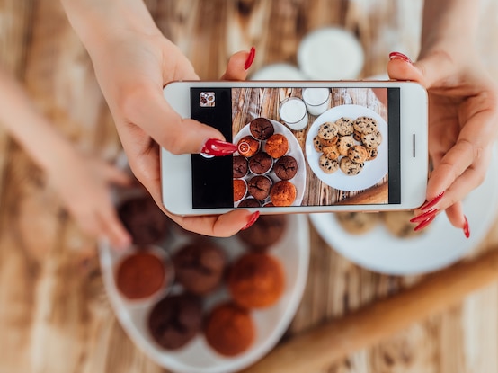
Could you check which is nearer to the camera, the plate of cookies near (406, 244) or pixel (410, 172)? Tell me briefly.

Pixel (410, 172), I think.

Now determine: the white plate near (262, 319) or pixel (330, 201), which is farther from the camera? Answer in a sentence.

My answer is the white plate near (262, 319).

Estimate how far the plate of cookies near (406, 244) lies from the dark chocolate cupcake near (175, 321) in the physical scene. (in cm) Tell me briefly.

Straight line: 30.0cm.

